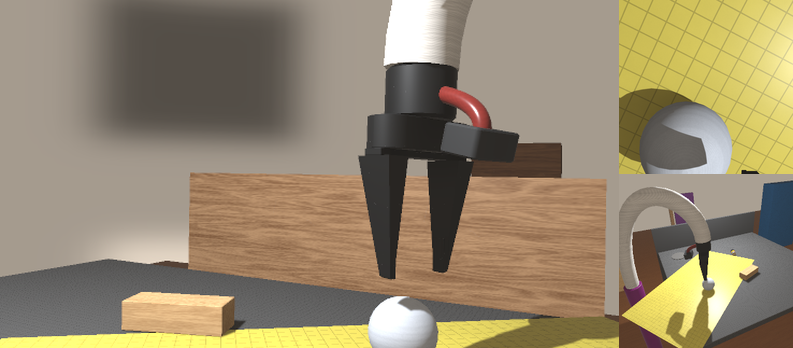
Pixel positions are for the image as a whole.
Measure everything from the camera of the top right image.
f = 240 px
The scene depth at the ball located at (685, 141) is 13.5 cm.
A straight line from the ball located at (685, 141) to pixel (633, 22) would be 9.6 cm long.
The distance of pixel (752, 29) from pixel (675, 128) is about 9.4 cm.
